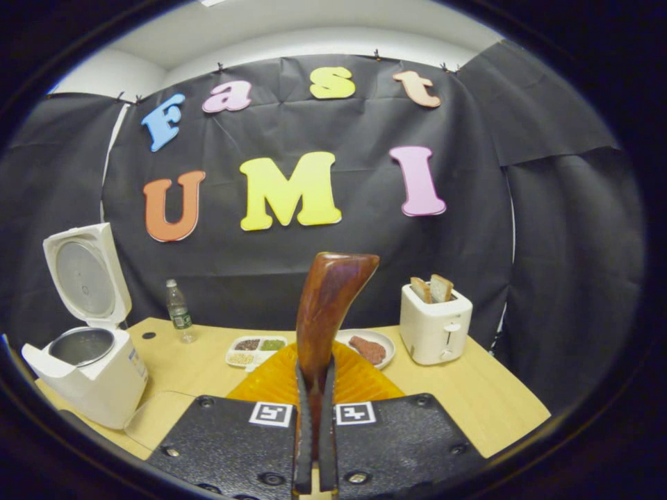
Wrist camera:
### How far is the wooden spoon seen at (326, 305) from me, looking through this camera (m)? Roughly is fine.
The wooden spoon seen at (326, 305) sits about 0.09 m away.

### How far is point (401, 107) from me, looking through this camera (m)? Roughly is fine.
Point (401, 107) sits about 0.74 m away.

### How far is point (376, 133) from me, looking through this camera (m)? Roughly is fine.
Point (376, 133) sits about 0.75 m away.

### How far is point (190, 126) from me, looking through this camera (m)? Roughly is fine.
Point (190, 126) sits about 0.71 m away.

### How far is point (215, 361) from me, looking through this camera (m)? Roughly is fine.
Point (215, 361) sits about 0.45 m away.

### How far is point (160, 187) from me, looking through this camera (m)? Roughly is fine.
Point (160, 187) sits about 0.70 m away.

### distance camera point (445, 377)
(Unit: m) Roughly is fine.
It's 0.36 m away.

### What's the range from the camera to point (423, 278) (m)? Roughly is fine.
It's about 0.77 m away.

